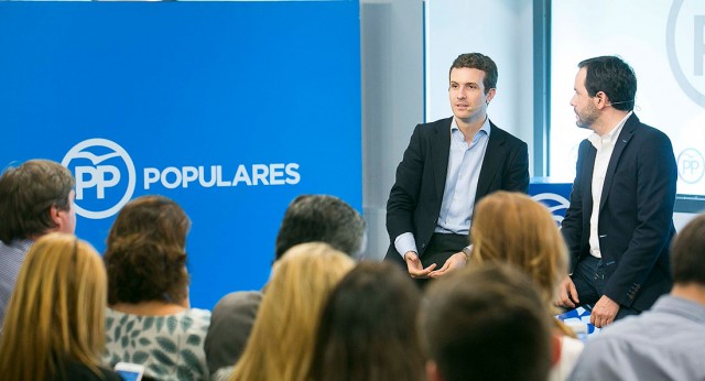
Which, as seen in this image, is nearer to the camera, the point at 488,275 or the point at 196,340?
the point at 488,275

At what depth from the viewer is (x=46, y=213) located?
21.3ft

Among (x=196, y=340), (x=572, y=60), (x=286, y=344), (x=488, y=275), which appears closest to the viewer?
(x=488, y=275)

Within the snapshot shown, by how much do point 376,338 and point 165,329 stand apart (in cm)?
178

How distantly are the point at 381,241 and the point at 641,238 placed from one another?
386 centimetres

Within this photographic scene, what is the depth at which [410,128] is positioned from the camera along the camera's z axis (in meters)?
11.5

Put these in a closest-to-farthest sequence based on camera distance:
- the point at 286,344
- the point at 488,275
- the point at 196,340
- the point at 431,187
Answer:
the point at 488,275 < the point at 286,344 < the point at 196,340 < the point at 431,187

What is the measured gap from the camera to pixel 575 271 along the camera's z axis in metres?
8.56

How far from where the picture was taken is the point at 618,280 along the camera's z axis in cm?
790

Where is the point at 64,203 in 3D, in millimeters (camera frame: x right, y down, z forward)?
(-1047, 46, 6575)

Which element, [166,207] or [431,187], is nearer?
[166,207]

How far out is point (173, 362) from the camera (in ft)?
16.0

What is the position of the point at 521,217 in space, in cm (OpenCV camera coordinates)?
(47, 7, 501)

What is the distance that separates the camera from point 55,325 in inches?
157

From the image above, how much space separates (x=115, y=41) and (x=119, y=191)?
2.61 ft

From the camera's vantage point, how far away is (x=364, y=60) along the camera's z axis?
11.7 m

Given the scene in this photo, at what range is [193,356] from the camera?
4.88 metres

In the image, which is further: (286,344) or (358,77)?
(358,77)

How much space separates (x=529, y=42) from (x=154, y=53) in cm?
480

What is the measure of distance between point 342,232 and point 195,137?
15.2 feet

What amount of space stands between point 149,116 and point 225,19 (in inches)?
28.5

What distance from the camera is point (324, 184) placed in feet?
34.3

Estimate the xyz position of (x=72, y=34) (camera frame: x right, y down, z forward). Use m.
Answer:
(-1.46, -0.81, 9.43)
